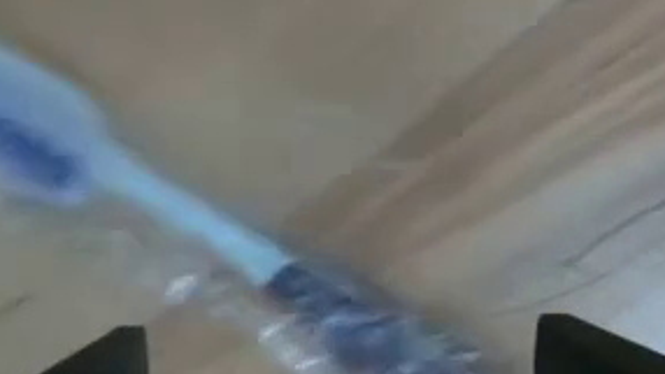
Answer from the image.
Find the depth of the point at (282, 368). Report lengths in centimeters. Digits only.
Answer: 13.8
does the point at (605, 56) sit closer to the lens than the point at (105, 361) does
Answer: No.
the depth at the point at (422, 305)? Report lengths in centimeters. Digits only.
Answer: 13.3
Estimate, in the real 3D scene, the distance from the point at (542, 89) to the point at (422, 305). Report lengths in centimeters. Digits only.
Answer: 4.3
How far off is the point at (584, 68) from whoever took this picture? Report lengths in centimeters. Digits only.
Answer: 11.2
